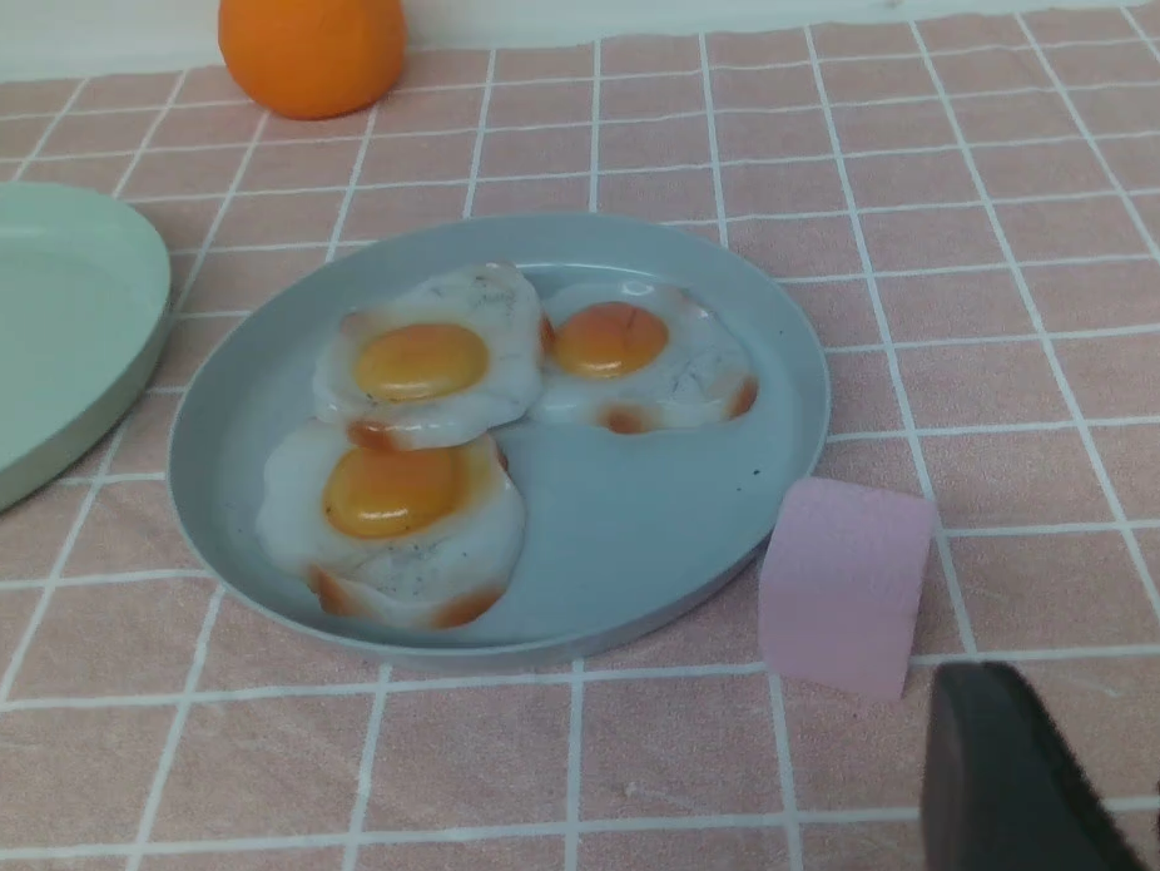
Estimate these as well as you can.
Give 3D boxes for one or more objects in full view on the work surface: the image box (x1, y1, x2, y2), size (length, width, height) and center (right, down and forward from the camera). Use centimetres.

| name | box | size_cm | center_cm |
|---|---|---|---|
| pink block | [759, 477, 936, 699] | [3.4, 3.4, 3.7] | [6.1, 3.8, 26.0] |
| blue-gray plate | [168, 214, 831, 673] | [17.9, 17.4, 1.9] | [-2.2, -0.9, 33.7] |

